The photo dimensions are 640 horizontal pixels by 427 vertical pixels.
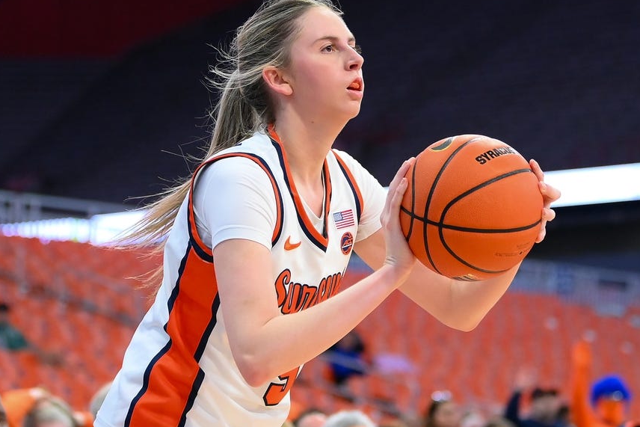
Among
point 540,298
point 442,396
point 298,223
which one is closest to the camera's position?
point 298,223

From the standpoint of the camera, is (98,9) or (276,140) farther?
(98,9)

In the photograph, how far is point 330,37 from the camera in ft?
16.3

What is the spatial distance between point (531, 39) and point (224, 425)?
37.4 m

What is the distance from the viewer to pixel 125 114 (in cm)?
4600

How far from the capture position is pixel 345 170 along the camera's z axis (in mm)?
5387

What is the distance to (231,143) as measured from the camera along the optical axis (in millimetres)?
5305

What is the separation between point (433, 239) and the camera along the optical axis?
15.6 feet

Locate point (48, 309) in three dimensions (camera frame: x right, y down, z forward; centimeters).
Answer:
(-266, 95, 2229)

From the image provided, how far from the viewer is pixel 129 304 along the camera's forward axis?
2356 cm

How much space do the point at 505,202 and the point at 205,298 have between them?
70 cm

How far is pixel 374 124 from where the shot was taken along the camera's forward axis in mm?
41317

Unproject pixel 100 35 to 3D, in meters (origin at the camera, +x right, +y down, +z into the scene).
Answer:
(-4.67, -3.79, 48.28)

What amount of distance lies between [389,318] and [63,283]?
16.1ft

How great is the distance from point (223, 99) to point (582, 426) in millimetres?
10234

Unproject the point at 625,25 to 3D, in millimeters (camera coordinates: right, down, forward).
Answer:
(5402, -3333, 40136)

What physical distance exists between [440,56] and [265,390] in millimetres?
38774

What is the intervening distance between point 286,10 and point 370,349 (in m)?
19.8

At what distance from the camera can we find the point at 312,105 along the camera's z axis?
4969 mm

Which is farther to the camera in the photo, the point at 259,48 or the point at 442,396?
the point at 442,396

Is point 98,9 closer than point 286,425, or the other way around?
point 286,425

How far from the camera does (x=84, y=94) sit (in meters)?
46.8

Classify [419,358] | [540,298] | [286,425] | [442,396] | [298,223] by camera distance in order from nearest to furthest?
[298,223] < [286,425] < [442,396] < [419,358] < [540,298]
